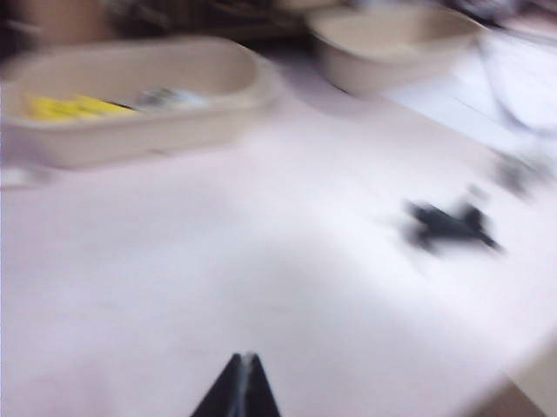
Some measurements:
(1) how much farther is point (449,22) compared to point (349,348)
Answer in mm.
Solution: roughly 240 mm
(2) quick q: point (319,211) farther from cam than point (97,82)? Reply YES or NO.
Solution: NO
(3) Can you estimate how far point (449,22) is from point (319,211) (mm)?
Solution: roughly 312 mm
(4) Tell me the distance from the viewpoint to point (362,284). Answer in mm.
Solution: roughly 225 mm
(5) Checking: how far is point (362,284) from point (97,82) (mm)?
Solution: roughly 258 mm
(6) Point (121,265) — depth (mm)?
Solution: roughly 223 mm
